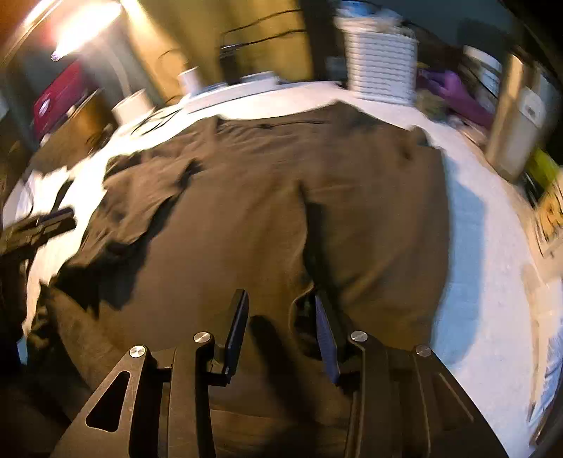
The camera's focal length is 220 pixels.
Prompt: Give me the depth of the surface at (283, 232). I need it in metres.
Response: 0.152

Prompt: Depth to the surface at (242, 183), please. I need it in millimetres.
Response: 188

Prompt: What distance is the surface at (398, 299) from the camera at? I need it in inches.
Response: 4.3

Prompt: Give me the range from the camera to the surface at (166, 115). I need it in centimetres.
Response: 36.4

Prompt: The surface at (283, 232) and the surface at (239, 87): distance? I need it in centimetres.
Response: 32.7

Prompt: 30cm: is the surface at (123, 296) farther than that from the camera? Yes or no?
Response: no

